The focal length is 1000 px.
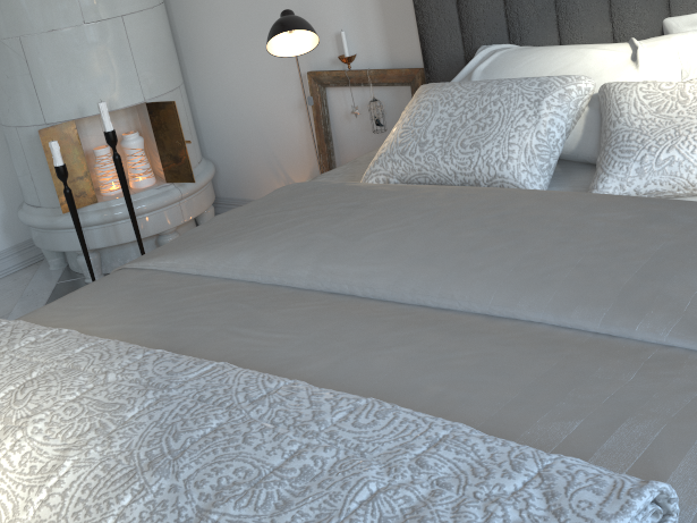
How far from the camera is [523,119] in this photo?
225 cm

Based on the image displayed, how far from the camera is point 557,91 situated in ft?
7.47

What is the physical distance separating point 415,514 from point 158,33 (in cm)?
299

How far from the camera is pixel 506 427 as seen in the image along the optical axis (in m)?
1.31

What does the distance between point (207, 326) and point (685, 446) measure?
0.89 m

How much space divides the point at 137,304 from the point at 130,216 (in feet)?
5.17

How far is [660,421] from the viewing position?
1268 mm

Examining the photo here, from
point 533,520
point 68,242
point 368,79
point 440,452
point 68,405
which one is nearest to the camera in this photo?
point 533,520

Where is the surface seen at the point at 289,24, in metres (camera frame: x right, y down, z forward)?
(-0.17, -0.67, 2.84)

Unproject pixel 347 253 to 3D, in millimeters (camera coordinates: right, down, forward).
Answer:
(-2, -15, 1900)

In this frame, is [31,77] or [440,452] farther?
[31,77]

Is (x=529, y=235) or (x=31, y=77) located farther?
(x=31, y=77)

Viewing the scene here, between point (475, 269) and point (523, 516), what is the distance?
70 centimetres

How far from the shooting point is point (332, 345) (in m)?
1.62

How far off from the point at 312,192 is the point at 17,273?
7.15 feet

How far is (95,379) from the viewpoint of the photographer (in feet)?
5.11

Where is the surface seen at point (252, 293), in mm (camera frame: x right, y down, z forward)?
(-184, 61, 1948)

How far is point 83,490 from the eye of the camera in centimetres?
131

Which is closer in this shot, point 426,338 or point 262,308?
point 426,338

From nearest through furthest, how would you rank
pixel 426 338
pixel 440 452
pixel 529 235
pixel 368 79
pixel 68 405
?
1. pixel 440 452
2. pixel 68 405
3. pixel 426 338
4. pixel 529 235
5. pixel 368 79

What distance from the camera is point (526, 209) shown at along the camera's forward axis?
74.4 inches

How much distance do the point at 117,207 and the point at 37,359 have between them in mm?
2091

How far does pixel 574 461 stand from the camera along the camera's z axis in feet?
3.74
